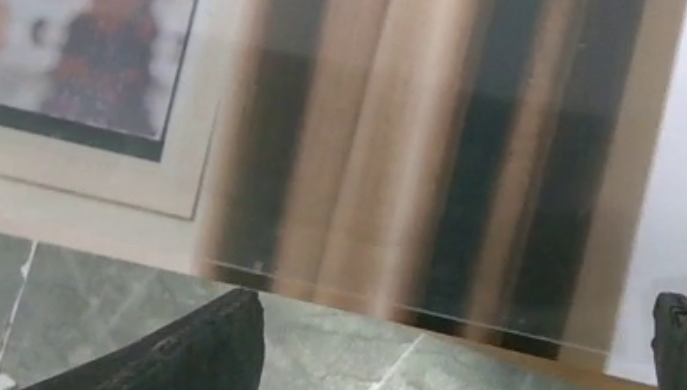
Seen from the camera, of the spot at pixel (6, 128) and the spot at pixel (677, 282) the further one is the spot at pixel (6, 128).
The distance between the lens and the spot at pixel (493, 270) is 16.9 centimeters.
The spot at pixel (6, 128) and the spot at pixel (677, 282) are 15.9 centimeters apart.
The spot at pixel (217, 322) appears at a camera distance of 12.9 centimeters.
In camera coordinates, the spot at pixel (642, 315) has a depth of 15.9 centimeters.
